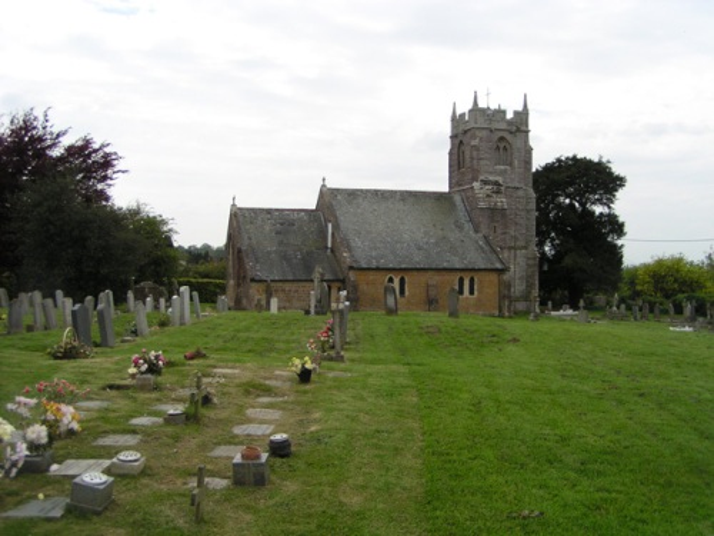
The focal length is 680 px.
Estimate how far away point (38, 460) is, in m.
7.492
